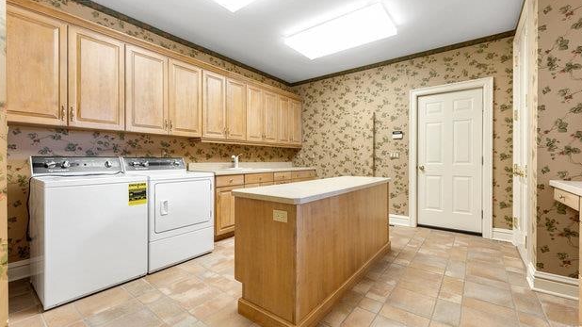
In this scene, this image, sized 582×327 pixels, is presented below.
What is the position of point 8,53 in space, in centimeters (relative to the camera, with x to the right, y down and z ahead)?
(-212, -82, 194)

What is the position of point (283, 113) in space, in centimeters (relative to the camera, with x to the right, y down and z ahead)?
(-13, -91, 467)

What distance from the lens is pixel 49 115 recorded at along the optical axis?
2130 mm

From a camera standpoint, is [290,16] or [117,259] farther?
[290,16]

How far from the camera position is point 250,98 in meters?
3.99

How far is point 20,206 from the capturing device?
2276 millimetres

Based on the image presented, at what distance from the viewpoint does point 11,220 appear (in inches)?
88.1

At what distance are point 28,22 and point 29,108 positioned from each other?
2.20 feet

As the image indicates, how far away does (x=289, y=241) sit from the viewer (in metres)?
1.49

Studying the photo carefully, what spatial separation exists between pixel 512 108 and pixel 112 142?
15.5 feet

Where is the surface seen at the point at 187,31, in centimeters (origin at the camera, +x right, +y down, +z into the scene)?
(-128, -163, 319)

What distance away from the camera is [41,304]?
1.84m

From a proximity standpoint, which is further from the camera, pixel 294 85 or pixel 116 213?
pixel 294 85

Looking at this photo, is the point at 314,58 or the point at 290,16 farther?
the point at 314,58

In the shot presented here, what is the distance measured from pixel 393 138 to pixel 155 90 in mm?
3350

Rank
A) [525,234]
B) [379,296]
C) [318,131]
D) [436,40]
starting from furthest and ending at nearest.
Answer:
[318,131]
[436,40]
[525,234]
[379,296]

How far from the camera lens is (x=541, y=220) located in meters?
2.00

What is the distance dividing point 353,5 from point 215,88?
1959 mm

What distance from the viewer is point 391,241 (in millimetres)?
3189

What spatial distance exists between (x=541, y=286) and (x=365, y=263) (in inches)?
52.4

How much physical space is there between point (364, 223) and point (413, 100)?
96.0 inches

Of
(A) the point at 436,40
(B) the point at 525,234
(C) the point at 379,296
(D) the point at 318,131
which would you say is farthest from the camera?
(D) the point at 318,131

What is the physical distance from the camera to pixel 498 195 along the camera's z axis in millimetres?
3274
